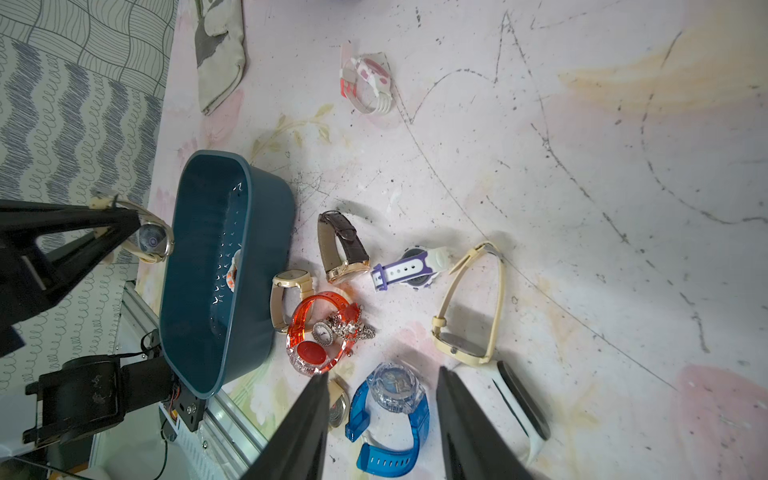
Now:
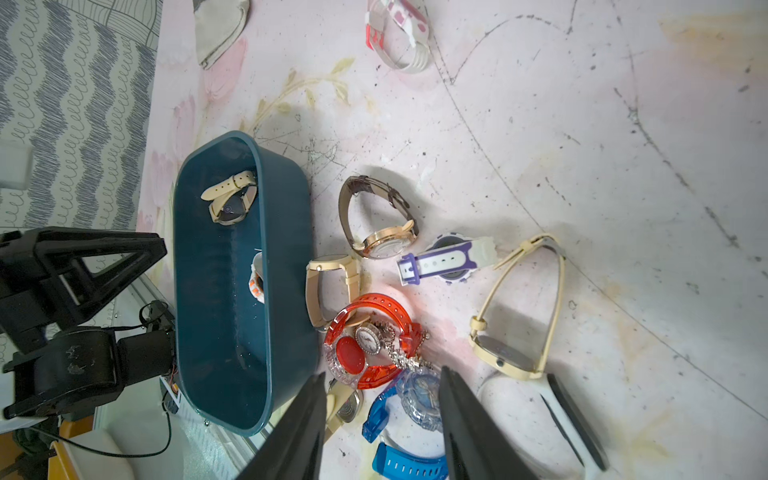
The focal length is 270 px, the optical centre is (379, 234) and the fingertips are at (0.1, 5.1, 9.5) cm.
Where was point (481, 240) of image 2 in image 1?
[436, 249]
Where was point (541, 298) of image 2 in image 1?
[490, 296]
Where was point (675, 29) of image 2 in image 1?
[568, 79]
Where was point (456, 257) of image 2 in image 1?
[415, 265]
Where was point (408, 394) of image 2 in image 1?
[376, 384]
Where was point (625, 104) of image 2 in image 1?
[539, 135]
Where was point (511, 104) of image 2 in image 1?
[457, 138]
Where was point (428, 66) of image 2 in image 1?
[391, 109]
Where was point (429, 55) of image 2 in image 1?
[392, 101]
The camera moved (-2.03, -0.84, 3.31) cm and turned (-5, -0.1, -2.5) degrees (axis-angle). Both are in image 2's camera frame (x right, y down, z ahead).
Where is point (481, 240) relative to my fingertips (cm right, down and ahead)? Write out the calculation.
Same point in image 1: (436, 249)
Lens distortion: small
Corrected for the turn = (436, 249) rotated by (5, 0.1, 2.5) degrees = (436, 228)
Shift in x = 436 − 481 = -45 px
Pixels from centre = 436 − 379 = 57 px
Depth = (focal length × move right − pixels from centre × move ahead) / shift = (270 × (-2.03) − 57 × 3.31) / (-45) = (-548.1 − 188.67) / (-45) = -736.77 / (-45) = 16.4 cm
Right of the camera = (x − centre x) × depth / focal length = (481 − 379) × 16.4 / 270 = 6.2 cm
Down from the camera = (y − centre y) × depth / focal length = (240 − 234) × 16.4 / 270 = 0.4 cm
From the fingertips = (right, down, depth) − fingertips = (6.2, 0.4, 16.4) − (0.1, 5.1, 9.5) = (6.1, -4.7, 6.9) cm
Between the fingers? no
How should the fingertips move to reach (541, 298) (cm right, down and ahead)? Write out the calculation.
Same point in image 1: (490, 296)
Lens distortion: small
Corrected for the turn = (490, 296) rotated by (5, 0.1, 2.5) degrees = (486, 276)
Shift in x = 486 − 541 = -55 px
Pixels from centre = 486 − 379 = 107 px
Depth = (focal length × move right − pixels from centre × move ahead) / shift = (270 × (-2.03) − 107 × 3.31) / (-55) = (-548.1 − 354.17) / (-55) = -902.27 / (-55) = 16.4 cm
Right of the camera ≈ 9.9 cm
Down from the camera ≈ 3.6 cm
From the fingertips = (right, down, depth) − fingertips = (9.9, 3.6, 16.4) − (0.1, 5.1, 9.5) = (9.8, -1.5, 6.9) cm
Between the fingers? no
